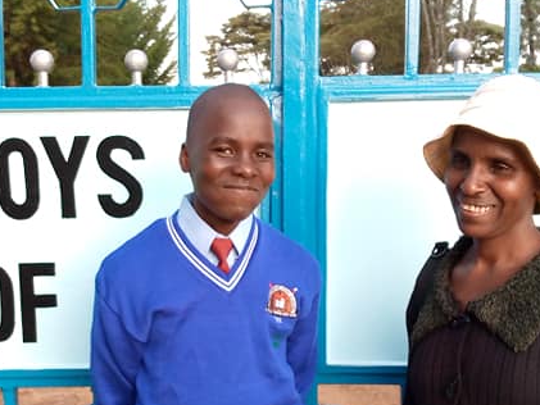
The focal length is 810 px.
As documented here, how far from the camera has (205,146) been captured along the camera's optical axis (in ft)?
5.37

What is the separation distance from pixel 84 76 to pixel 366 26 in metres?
17.3

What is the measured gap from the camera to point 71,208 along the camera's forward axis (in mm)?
2054

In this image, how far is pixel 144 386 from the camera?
1.67 metres

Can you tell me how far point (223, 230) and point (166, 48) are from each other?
42.3ft

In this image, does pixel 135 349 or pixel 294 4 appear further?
pixel 294 4

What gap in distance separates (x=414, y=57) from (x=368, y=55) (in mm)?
111

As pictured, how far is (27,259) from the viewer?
6.75 ft

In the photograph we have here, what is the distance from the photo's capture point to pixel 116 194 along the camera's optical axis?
2057mm

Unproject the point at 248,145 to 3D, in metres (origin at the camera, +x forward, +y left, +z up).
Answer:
(1.63, 0.05, 0.11)

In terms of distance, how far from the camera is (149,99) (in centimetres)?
203

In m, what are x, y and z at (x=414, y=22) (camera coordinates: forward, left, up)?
(2.03, -0.34, 0.43)

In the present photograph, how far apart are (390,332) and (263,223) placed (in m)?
0.52

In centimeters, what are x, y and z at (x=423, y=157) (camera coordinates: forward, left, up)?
(187, -34, 10)

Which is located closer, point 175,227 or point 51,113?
point 175,227

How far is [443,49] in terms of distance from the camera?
46.3 ft

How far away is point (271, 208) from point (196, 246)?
42 centimetres

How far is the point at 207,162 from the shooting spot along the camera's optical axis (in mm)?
1637

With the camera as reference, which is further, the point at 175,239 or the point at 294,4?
the point at 294,4

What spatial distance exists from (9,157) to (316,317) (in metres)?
0.88

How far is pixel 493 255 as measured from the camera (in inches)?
61.3
